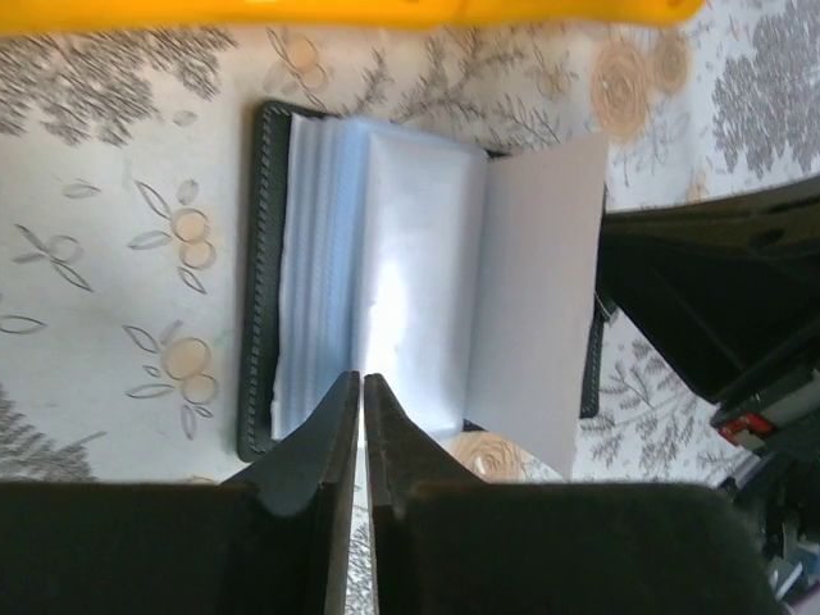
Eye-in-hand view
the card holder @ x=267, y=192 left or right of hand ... left
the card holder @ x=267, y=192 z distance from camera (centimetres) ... 15.7
